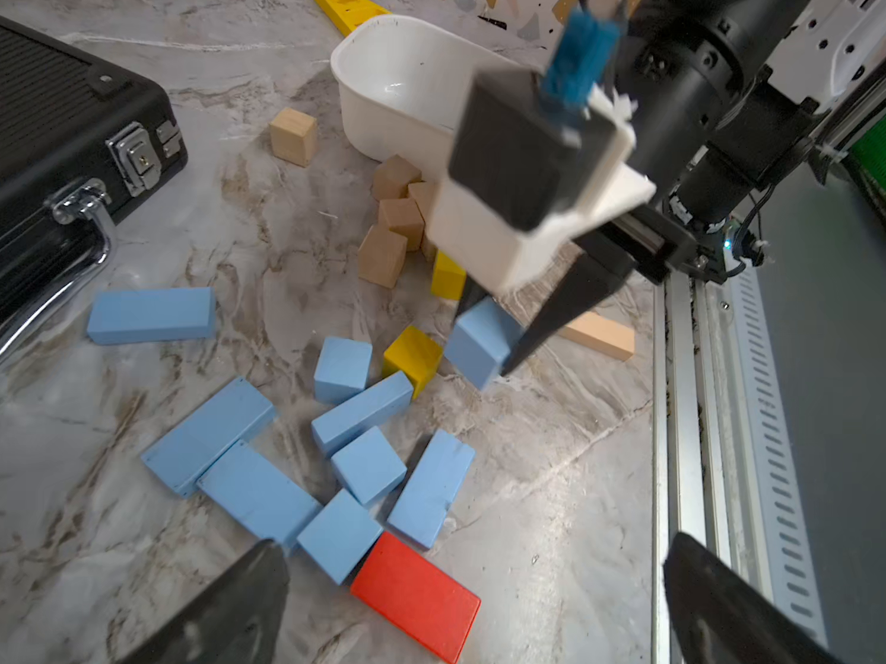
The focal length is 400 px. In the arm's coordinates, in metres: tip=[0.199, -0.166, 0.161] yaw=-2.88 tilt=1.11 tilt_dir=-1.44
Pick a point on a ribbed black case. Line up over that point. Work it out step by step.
Ribbed black case: pixel (21, 106)
Where the gripper would land: (412, 597)
Offset right in the image ~ -0.258 m
Offset up in the image ~ 0.225 m
Image right, in the arm's axes = (cos(yaw), sin(yaw)) = (cos(-2.88), sin(-2.88)) = (-0.966, -0.259)
Image up, in the arm's axes = (-sin(yaw), cos(yaw)) = (0.259, -0.966)
Move = offset right * image right + offset up * image up = -0.258 * (-0.966, -0.259) + 0.225 * (0.259, -0.966) = (0.308, -0.151) m
New position = tip + move = (0.199, -0.166) + (0.308, -0.151) = (0.507, -0.317) m
Distance to move = sqrt(0.308**2 + (-0.151)**2) = 0.343 m
Lined up already (within 0.02 m)? 0.343 >= 0.02, so no
